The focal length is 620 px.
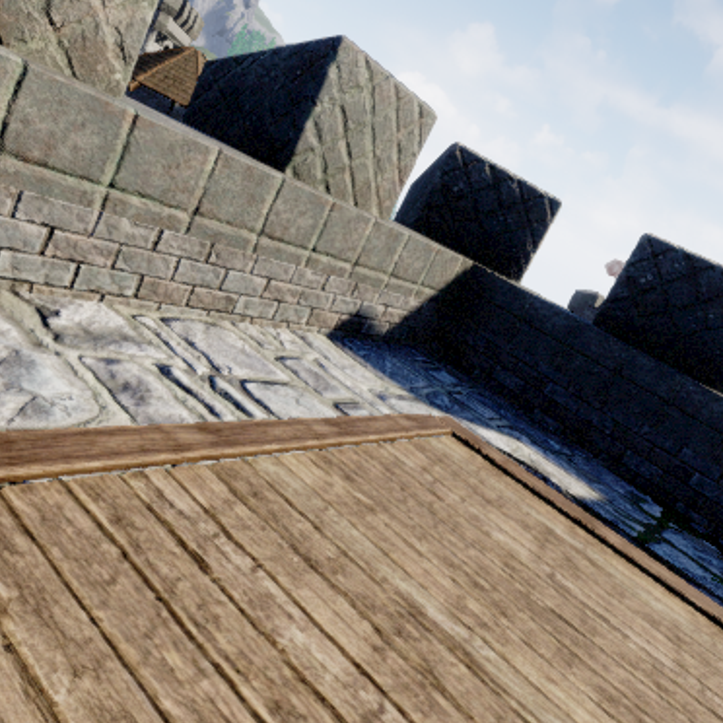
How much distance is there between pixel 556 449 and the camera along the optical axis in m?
5.10

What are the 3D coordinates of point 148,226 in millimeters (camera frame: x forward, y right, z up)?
(3511, -1142, 740)

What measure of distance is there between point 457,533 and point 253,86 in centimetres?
345

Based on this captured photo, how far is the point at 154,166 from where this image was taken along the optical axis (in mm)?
3343

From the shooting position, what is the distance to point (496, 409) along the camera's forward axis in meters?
5.47

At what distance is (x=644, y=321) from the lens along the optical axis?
5.54 m

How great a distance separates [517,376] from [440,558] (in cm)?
367

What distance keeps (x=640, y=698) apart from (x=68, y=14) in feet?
12.4

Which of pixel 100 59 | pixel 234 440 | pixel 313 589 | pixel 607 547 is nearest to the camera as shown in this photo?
pixel 313 589

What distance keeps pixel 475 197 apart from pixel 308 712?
18.4ft

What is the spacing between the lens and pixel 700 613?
10.7ft

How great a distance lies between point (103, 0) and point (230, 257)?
1.48 m

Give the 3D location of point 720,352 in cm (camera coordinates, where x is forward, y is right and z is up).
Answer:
(516, 314, 8)

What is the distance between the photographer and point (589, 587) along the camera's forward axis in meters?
2.94

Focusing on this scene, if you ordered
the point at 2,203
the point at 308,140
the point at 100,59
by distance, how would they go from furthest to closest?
1. the point at 308,140
2. the point at 100,59
3. the point at 2,203

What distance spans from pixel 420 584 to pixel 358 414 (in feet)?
4.95

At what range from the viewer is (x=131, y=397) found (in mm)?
2696

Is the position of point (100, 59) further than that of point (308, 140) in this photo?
No

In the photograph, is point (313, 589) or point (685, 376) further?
point (685, 376)

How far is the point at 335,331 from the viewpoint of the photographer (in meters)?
5.22

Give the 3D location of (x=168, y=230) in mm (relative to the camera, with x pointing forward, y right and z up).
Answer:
(3598, -1065, 739)

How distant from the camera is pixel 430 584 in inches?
93.1

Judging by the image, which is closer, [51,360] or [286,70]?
[51,360]
